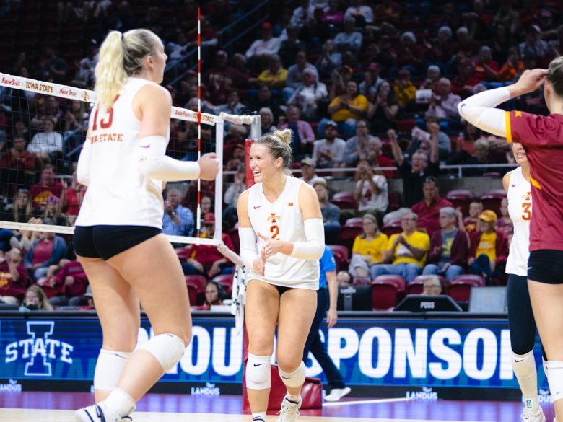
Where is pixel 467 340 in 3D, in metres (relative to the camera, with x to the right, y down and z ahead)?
(2.02, 1.41, 11.49)

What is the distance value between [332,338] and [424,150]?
436cm

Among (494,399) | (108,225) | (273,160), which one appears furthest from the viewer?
(494,399)

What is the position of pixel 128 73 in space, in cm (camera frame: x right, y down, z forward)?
(-69, -62, 480)

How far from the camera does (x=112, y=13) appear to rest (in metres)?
21.9

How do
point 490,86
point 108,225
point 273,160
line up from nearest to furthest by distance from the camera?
point 108,225 → point 273,160 → point 490,86

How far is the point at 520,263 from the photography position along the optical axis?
23.1 feet

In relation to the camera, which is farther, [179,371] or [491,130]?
[179,371]

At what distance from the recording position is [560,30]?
16.4 meters

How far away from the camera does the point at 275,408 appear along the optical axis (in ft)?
30.2

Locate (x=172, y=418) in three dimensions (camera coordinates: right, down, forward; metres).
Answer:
(-0.87, 1.66, 8.49)

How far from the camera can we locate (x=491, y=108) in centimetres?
493

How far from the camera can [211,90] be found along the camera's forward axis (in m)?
18.8

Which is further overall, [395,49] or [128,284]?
[395,49]

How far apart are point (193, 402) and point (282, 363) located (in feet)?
14.7

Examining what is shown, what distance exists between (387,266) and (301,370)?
682 centimetres

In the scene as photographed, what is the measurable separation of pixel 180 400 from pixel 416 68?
878 cm

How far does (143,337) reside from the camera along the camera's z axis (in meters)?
12.6

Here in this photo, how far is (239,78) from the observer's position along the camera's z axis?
19116mm

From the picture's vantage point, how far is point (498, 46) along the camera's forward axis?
683 inches

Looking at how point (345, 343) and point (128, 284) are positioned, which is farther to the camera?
point (345, 343)

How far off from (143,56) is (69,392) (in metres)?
8.46

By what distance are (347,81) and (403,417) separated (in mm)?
9354
